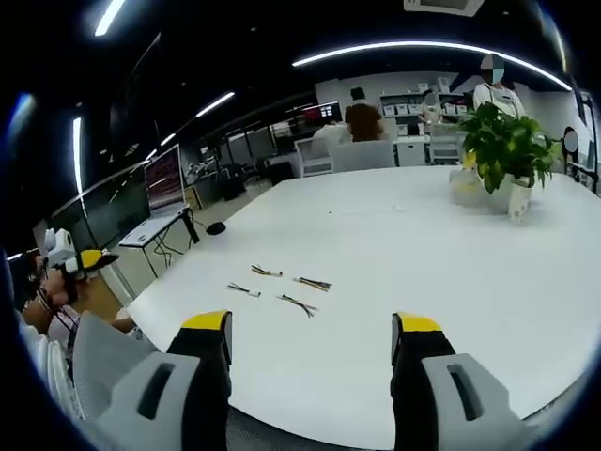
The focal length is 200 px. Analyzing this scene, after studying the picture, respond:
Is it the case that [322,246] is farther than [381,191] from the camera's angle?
No

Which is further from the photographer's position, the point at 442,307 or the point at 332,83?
the point at 332,83

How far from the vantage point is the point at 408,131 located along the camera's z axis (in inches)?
162.78

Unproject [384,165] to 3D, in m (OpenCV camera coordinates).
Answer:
(0.540, -0.439, 1.275)

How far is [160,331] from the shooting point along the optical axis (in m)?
0.31

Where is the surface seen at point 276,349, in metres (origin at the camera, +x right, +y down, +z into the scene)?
(-0.046, 0.181, 0.255)

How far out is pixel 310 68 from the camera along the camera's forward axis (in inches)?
143.86

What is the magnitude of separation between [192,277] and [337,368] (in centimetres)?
46.0

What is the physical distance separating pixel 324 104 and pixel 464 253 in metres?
3.40

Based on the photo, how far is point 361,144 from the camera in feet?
4.24

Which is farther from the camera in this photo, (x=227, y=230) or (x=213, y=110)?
(x=213, y=110)

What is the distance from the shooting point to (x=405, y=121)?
4218mm

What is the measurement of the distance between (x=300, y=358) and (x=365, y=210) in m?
0.48

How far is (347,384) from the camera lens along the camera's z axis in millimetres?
184

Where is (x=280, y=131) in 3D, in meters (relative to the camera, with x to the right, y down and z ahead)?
(-0.749, -2.664, 4.953)

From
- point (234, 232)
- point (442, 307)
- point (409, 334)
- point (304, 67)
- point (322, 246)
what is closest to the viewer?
point (409, 334)

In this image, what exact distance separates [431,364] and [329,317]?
258 millimetres

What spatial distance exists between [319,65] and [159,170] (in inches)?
187.94

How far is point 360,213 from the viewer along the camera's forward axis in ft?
1.96

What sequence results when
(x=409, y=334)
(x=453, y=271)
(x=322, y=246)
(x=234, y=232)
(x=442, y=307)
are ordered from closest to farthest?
1. (x=409, y=334)
2. (x=442, y=307)
3. (x=453, y=271)
4. (x=322, y=246)
5. (x=234, y=232)

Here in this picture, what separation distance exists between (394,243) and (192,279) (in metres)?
0.53

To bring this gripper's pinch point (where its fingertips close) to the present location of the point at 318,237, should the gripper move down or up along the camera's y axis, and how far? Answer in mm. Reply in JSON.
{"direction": "up", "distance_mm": 31}

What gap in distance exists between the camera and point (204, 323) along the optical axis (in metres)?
0.08

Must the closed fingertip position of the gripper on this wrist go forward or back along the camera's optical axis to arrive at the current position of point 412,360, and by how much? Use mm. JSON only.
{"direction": "back", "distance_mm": 69}

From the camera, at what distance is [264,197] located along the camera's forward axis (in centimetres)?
103.9

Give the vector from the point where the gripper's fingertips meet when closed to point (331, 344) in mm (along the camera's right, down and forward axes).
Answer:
(22, 109, 118)

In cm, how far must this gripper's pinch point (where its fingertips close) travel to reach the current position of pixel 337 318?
18.4
